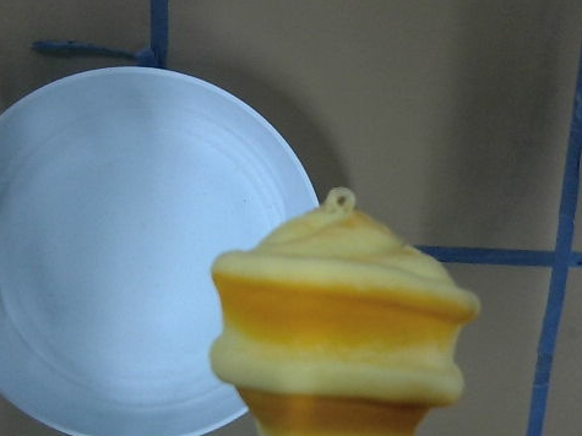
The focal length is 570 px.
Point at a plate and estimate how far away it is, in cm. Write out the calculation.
Position in the image: (98, 200)
Edges: (53, 427), (175, 72)
Span in pixels = sqrt((175 - 53)**2 + (427 - 72)**2) = 375 px
Physical span ~ 20.7 cm
Depth = focal length * physical span / span in pixels = 570 * 20.7 / 375 = 31.5 cm
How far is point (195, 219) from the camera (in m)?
0.347
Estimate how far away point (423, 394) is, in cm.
11.4
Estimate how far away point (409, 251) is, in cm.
13.9
